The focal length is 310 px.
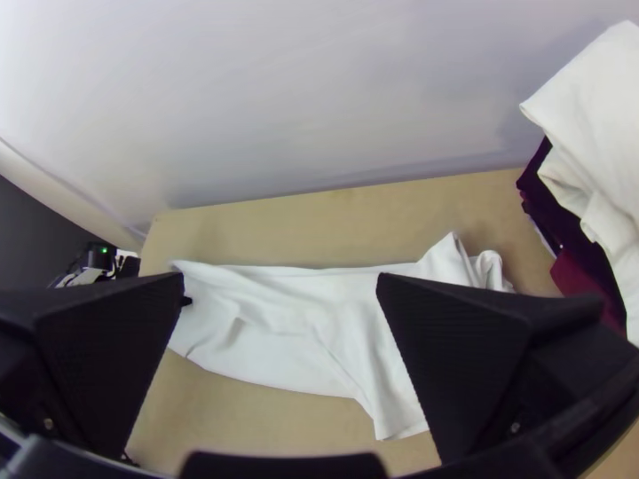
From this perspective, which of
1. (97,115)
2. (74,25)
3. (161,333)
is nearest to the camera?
(161,333)

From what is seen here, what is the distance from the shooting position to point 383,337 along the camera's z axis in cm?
37.5

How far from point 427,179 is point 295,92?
0.236m

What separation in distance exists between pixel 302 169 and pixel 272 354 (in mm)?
344

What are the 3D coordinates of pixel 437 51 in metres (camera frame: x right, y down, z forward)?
(0.154, -0.224, 0.302)

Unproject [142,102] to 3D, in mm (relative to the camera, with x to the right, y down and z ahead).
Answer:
(-322, -247, 448)

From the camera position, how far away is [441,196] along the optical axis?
1.363ft

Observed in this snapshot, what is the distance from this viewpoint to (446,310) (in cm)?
7.1

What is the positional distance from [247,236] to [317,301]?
8.29 inches

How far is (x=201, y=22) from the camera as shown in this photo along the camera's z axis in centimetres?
30.0

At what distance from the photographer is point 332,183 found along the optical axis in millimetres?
608

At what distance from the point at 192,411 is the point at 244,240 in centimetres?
34.7

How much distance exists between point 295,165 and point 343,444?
0.484 metres

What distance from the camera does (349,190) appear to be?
502 millimetres

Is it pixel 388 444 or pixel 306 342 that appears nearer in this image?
pixel 388 444

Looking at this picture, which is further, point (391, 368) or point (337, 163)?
point (337, 163)

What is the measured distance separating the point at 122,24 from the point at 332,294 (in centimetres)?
51.2

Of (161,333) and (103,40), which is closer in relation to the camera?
(161,333)

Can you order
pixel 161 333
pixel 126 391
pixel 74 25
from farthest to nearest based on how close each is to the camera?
pixel 74 25, pixel 161 333, pixel 126 391

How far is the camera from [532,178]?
0.802ft

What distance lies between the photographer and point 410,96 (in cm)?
37.7

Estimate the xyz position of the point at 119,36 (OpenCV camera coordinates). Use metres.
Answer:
(-0.298, -0.302, 0.309)

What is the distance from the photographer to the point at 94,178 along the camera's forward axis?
758 millimetres
